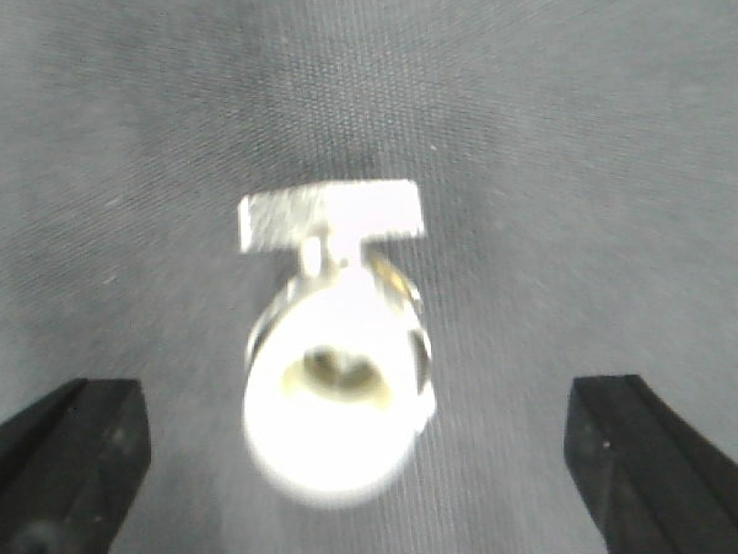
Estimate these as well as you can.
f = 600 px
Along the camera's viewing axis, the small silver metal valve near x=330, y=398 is 13.8 centimetres out.
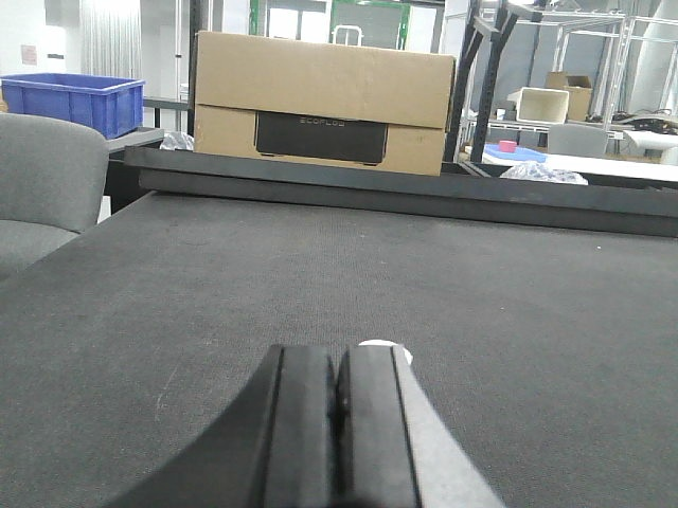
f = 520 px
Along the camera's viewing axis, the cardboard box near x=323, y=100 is 93.5 centimetres out.
